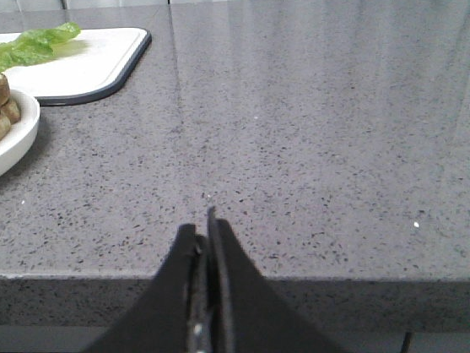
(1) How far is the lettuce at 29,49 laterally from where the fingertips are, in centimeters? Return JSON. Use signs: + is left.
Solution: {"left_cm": 19.8}
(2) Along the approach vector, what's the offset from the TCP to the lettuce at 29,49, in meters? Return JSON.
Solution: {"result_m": 0.387}
